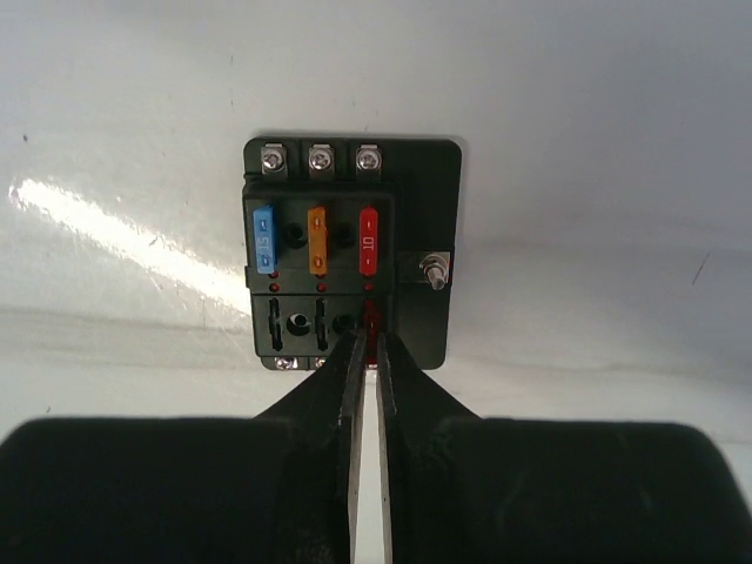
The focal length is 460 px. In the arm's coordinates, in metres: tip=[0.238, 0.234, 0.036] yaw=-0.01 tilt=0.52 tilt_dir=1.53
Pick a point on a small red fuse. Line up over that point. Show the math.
Small red fuse: pixel (369, 216)
Going straight down, the gripper lands at: (363, 306)
Gap right in the image ~ 0.003 m
Gap up in the image ~ 0.040 m
Image right, in the arm's axes = (cos(yaw), sin(yaw)) = (cos(-0.01), sin(-0.01)) = (1.000, -0.010)
Image up, in the arm's axes = (-sin(yaw), cos(yaw)) = (0.010, 1.000)
Move = gap right * image right + gap up * image up = 0.003 * (1.000, -0.010) + 0.040 * (0.010, 1.000) = (0.003, 0.040) m
Goal = tip + move = (0.238, 0.234) + (0.003, 0.040) = (0.241, 0.274) m
Length of the move = sqrt(0.003**2 + 0.040**2) = 0.040 m
Lined up already (within 0.02 m)? 0.040 >= 0.02, so no
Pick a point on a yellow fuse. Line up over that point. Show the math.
Yellow fuse: pixel (317, 214)
Going straight down, the gripper lands at: (363, 306)
Gap right in the image ~ -0.012 m
Gap up in the image ~ 0.041 m
Image right, in the arm's axes = (cos(yaw), sin(yaw)) = (cos(-0.01), sin(-0.01)) = (1.000, -0.010)
Image up, in the arm's axes = (-sin(yaw), cos(yaw)) = (0.010, 1.000)
Move = gap right * image right + gap up * image up = -0.012 * (1.000, -0.010) + 0.041 * (0.010, 1.000) = (-0.012, 0.041) m
Goal = tip + move = (0.238, 0.234) + (-0.012, 0.041) = (0.226, 0.275) m
Length of the move = sqrt((-0.012)**2 + 0.041**2) = 0.043 m
Lined up already (within 0.02 m)? 0.043 >= 0.02, so no
